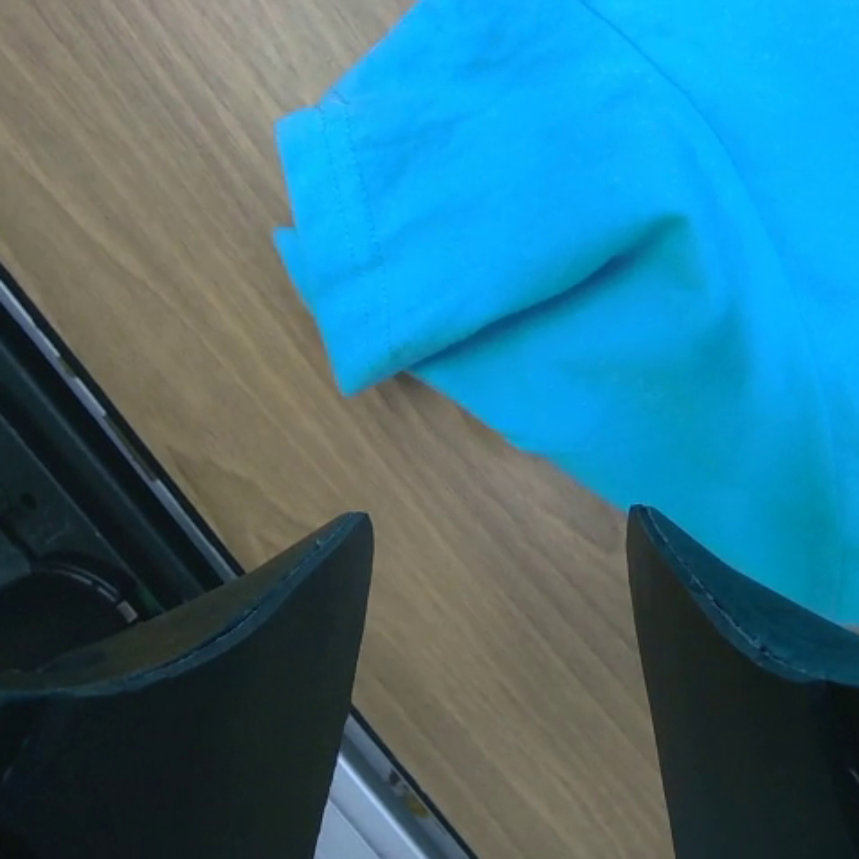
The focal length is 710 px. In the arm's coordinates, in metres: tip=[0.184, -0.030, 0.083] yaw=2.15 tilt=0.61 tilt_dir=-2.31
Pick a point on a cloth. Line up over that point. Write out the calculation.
Cloth: at (732, 249)
Where the gripper would land: (537, 446)
Gap right in the picture: about 0.049 m
Gap up in the picture: about 0.054 m
Picture right, in the arm's axes = (cos(yaw), sin(yaw)) = (cos(2.15), sin(2.15)) = (-0.547, 0.837)
Picture up, in the arm's axes = (-sin(yaw), cos(yaw)) = (-0.837, -0.547)
Move = gap right * picture right + gap up * picture up = 0.049 * (-0.547, 0.837) + 0.054 * (-0.837, -0.547) = (-0.072, 0.011) m
Goal = tip + move = (0.184, -0.030) + (-0.072, 0.011) = (0.112, -0.019) m
Distance to move = sqrt((-0.072)^2 + 0.011^2) = 0.073 m
Lined up before moving (within 0.02 m)? 0.073 >= 0.02, so no
